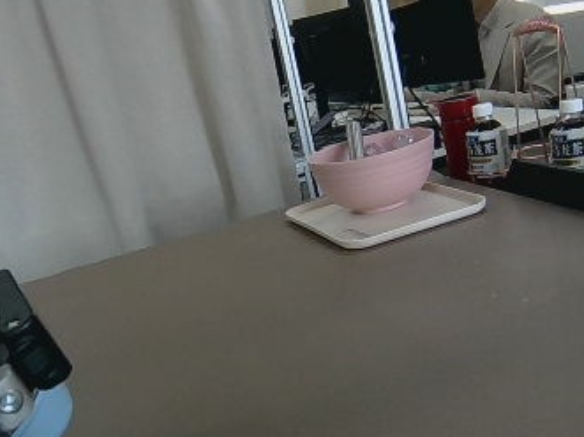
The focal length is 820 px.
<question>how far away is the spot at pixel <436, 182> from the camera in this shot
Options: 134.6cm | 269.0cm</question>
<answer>134.6cm</answer>
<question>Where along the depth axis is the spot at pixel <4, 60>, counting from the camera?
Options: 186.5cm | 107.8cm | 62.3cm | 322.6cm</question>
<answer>186.5cm</answer>
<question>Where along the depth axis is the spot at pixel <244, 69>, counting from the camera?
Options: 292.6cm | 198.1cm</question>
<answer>198.1cm</answer>
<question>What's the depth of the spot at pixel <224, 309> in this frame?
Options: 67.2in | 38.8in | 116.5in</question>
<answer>38.8in</answer>
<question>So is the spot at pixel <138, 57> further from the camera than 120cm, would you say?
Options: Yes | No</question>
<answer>Yes</answer>
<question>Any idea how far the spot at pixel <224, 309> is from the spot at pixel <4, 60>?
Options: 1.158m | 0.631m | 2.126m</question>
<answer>1.158m</answer>
